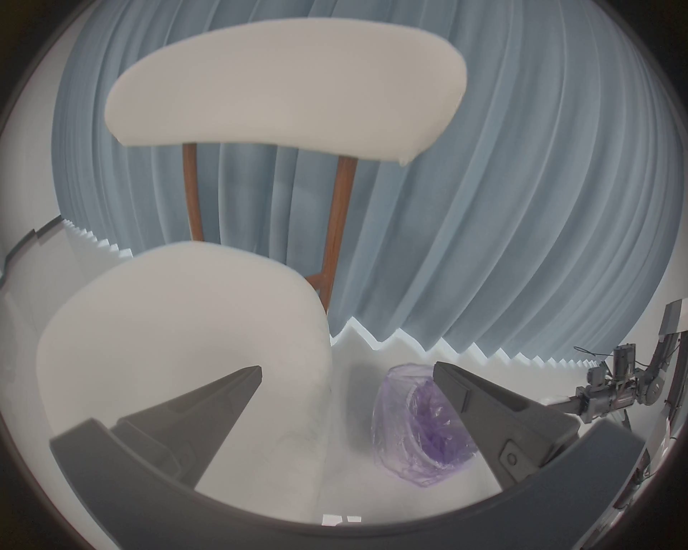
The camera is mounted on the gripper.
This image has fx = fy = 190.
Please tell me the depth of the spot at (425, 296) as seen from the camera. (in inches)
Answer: The spot at (425, 296) is at a depth of 25.5 inches.
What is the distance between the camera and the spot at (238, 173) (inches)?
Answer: The camera is separated from the spot at (238, 173) by 16.8 inches.
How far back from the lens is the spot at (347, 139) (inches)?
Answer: From the viewpoint of this photo, the spot at (347, 139) is 6.8 inches away.
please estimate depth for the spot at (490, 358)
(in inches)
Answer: Seen from the camera, the spot at (490, 358) lies at a depth of 30.5 inches.
